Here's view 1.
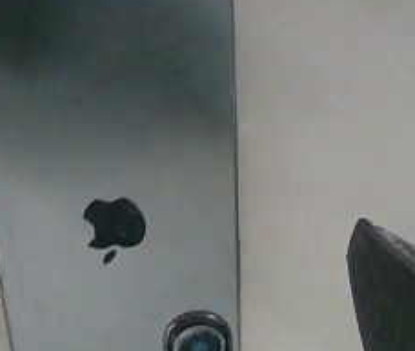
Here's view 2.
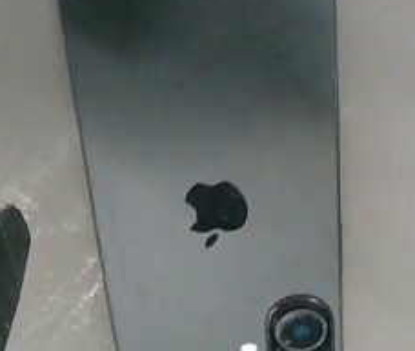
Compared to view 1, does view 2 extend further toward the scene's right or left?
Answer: left
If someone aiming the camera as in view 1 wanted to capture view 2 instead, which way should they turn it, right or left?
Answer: left
